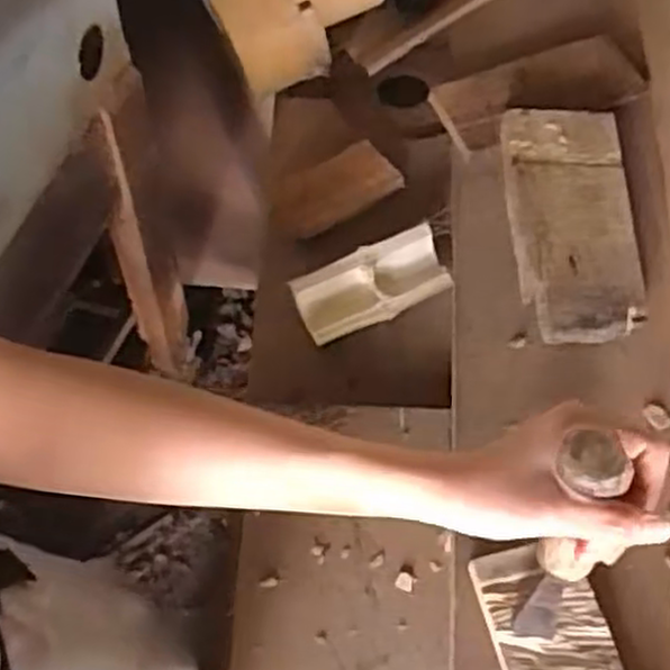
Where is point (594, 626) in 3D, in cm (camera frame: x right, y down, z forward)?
(17.0, 19.1, 54.2)

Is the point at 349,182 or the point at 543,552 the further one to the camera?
the point at 349,182

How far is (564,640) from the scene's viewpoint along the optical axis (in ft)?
1.77

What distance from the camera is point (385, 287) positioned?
2.387 feet

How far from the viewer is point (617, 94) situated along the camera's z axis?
795mm

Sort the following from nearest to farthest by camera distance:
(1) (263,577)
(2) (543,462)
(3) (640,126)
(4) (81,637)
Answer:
(2) (543,462) → (4) (81,637) → (1) (263,577) → (3) (640,126)

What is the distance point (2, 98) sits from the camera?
2.516 feet

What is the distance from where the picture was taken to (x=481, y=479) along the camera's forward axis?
387mm

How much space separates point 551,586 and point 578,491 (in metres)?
0.13

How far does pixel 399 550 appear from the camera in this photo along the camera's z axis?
2.195ft

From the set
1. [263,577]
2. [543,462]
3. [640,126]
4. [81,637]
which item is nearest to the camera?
[543,462]

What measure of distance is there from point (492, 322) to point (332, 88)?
0.34m

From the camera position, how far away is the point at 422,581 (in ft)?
2.15

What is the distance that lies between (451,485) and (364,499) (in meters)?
0.04

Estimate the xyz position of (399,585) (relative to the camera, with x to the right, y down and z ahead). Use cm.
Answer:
(5.1, 19.8, 65.7)

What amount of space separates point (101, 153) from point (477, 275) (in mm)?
459

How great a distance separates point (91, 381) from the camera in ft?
1.23

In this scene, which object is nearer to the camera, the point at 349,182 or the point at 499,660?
the point at 499,660

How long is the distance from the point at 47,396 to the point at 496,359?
409mm

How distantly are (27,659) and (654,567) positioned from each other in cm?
41.5

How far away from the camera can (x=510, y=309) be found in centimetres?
67.5

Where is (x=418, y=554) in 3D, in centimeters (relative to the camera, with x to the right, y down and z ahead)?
(6.7, 17.6, 66.5)

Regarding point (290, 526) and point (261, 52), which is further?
point (261, 52)
